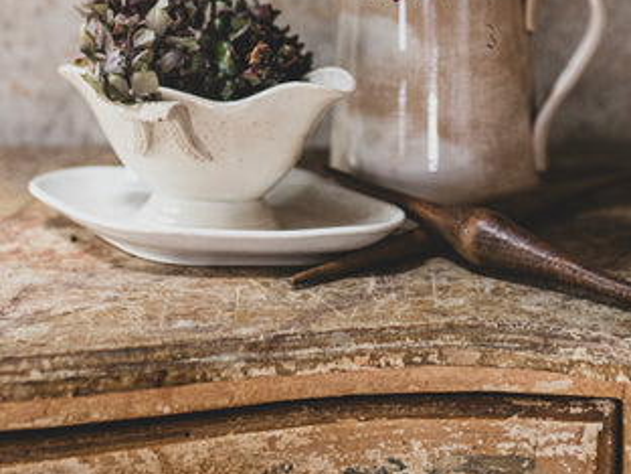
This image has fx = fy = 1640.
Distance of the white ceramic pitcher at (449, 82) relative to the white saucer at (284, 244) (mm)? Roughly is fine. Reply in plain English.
Between the white saucer at (284, 244) and the white ceramic pitcher at (449, 82), the distance is 155 mm.
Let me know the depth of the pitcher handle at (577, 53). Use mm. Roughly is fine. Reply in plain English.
The depth of the pitcher handle at (577, 53) is 1063 mm.
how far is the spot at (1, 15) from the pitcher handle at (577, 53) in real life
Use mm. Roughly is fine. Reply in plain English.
The vector from the pitcher handle at (577, 53) to the spot at (1, 15) has a length of 473 mm.
